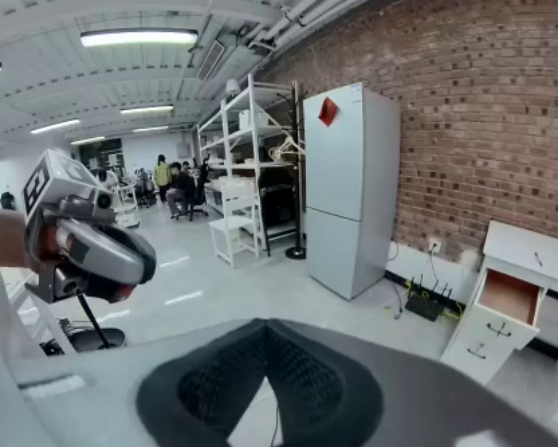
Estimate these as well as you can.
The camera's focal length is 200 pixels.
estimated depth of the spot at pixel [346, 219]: 1405mm.
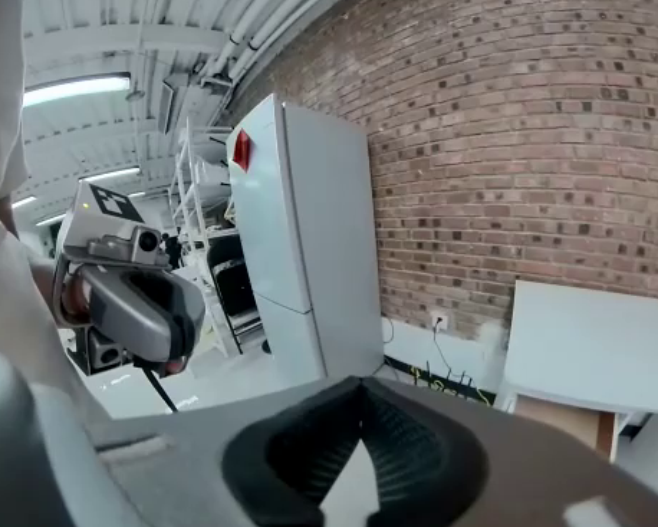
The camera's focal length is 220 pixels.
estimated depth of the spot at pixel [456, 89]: 727mm.
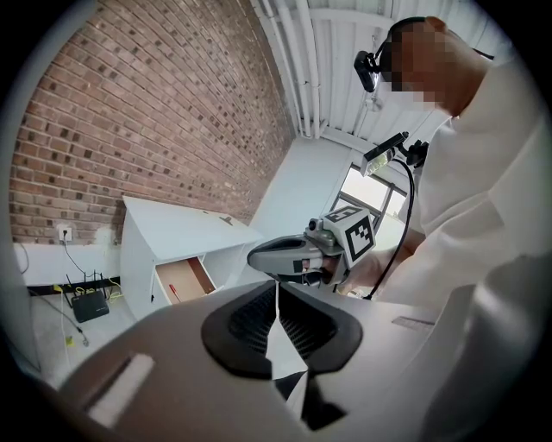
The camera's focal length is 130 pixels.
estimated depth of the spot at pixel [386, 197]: 2126mm.
